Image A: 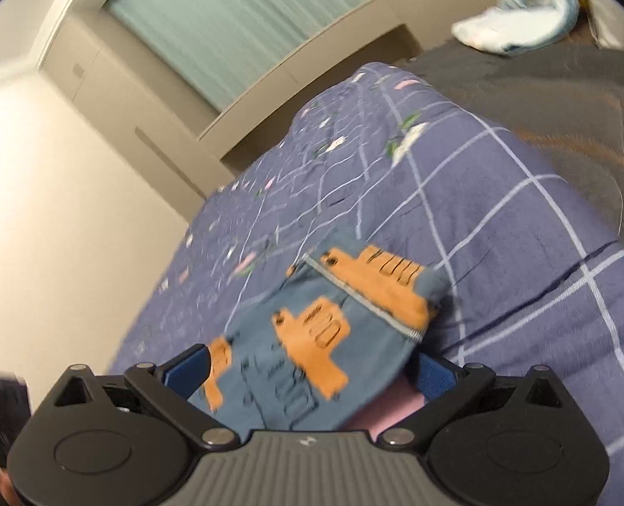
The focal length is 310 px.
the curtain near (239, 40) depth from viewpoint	170.7 cm
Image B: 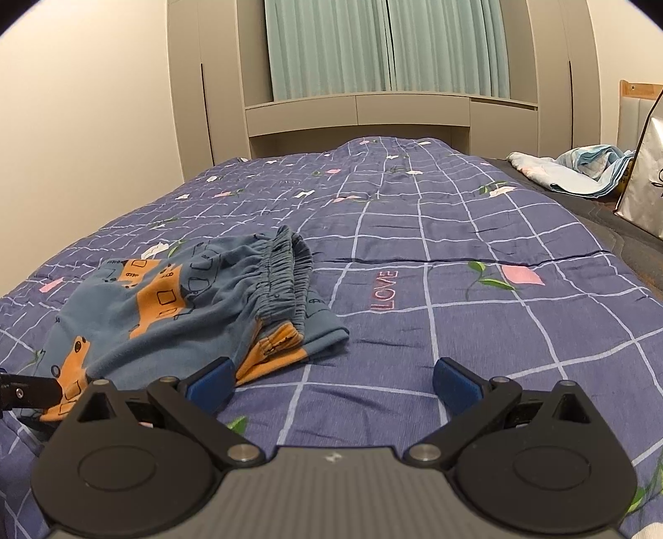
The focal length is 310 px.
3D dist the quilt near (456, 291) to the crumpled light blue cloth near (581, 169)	100.9 cm
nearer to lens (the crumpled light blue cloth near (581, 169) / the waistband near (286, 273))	the waistband
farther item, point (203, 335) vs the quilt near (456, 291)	the quilt near (456, 291)
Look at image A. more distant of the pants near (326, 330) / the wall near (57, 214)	the wall
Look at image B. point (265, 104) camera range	170.2 cm
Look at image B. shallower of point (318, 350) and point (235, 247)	point (318, 350)
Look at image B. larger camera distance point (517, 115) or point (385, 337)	point (517, 115)
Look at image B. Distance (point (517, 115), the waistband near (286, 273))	196.0 cm
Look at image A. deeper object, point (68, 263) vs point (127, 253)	point (127, 253)
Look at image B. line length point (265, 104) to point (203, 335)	190.6 cm
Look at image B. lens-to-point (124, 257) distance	38.3 cm
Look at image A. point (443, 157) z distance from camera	19.9 cm
